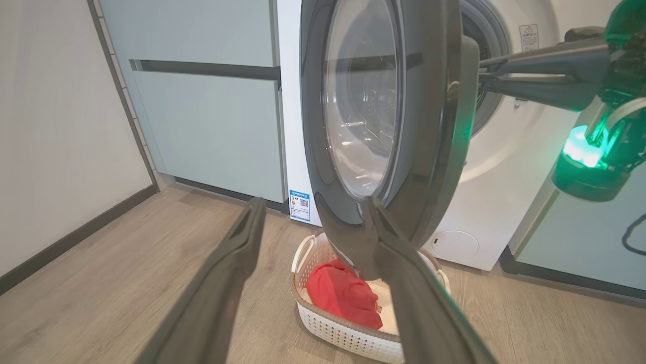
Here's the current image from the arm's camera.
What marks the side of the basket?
Rows of small holes
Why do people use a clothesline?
People hang wet laundry on a clothesline so that air and sun can dry it.
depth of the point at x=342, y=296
~50.1 centimetres
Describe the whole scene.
A front-loading washing machine stands with its round door open between pale blue-grey cabinets. A white basket holding red fabric sits on the wood-look floor below the door. Gripper fingers reach in from the bottom, and another robotic gripper with a glowing green light is at the upper right.
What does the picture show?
It shows a robot's view of an open washing machine with a laundry basket on the floor in front of it.
